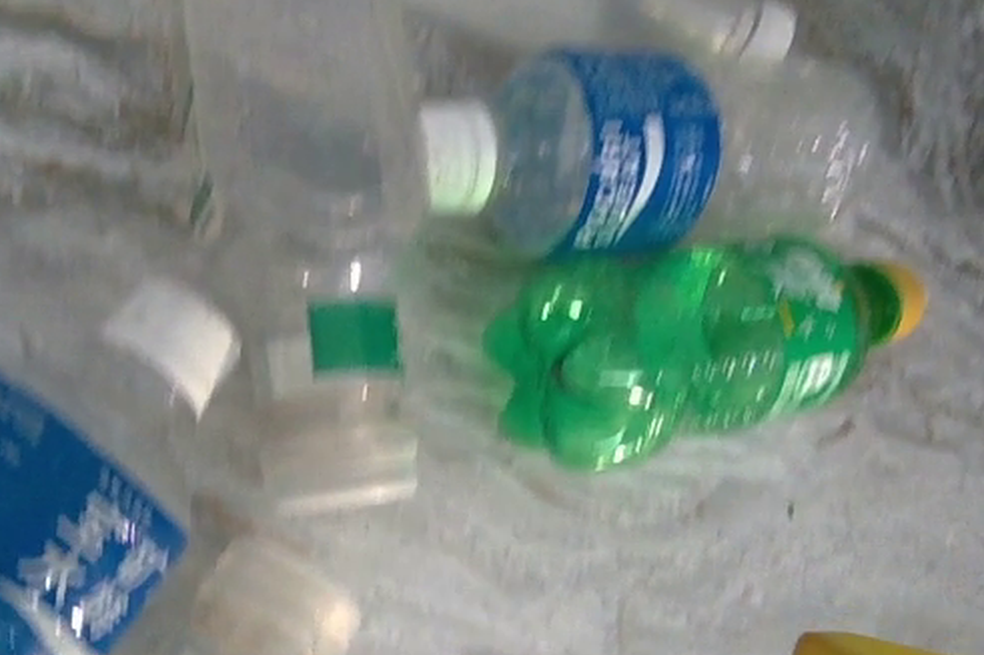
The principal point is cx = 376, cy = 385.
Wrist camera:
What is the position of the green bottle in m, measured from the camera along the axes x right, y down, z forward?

(0.069, -0.009, 0.215)

